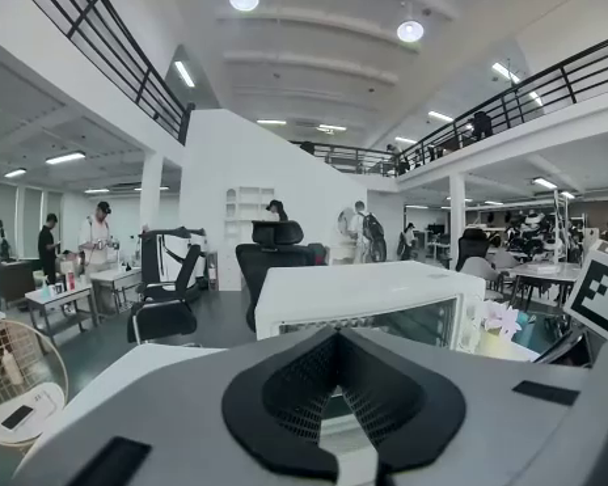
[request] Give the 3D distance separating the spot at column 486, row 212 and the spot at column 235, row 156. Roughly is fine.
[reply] 19 ft
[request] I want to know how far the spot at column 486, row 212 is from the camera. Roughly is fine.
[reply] 11 ft, roughly.
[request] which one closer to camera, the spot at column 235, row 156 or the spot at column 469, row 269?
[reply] The spot at column 469, row 269 is closer.
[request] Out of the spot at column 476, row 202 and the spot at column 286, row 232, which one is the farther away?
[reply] The farther one is the spot at column 476, row 202.
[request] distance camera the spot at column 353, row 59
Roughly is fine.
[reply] Approximately 15 ft.
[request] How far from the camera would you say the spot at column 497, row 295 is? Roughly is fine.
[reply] It's 5 ft away.
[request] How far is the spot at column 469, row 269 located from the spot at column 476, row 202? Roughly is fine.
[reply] It's about 19 ft.
